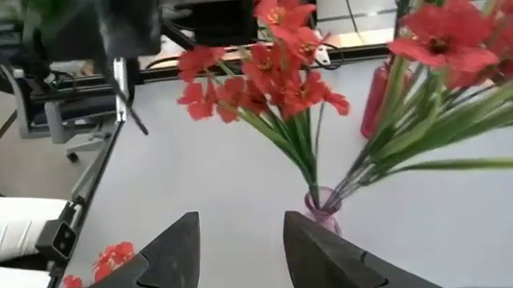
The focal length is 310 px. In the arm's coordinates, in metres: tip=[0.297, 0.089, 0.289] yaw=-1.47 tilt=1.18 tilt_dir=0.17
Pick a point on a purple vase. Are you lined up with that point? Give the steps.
Purple vase: pixel (320, 214)
Going straight down, the gripper lands: below the image
Error right in the image ≈ 0.077 m
Error up in the image ≈ 0.153 m
Image right, in the arm's axes = (cos(yaw), sin(yaw)) = (cos(-1.47), sin(-1.47)) = (0.101, -0.995)
Image up, in the arm's axes = (-sin(yaw), cos(yaw)) = (0.995, 0.101)
Move = error right × image right + error up × image up = 0.077 × (0.101, -0.995) + 0.153 × (0.995, 0.101) = (0.160, -0.061) m
New position = tip + move = (0.297, 0.089) + (0.160, -0.061) = (0.457, 0.028) m
Distance to move = √(0.160² + (-0.061)²) = 0.171 m
Lined up (within 0.02 m)? 0.171 ≥ 0.02, so no
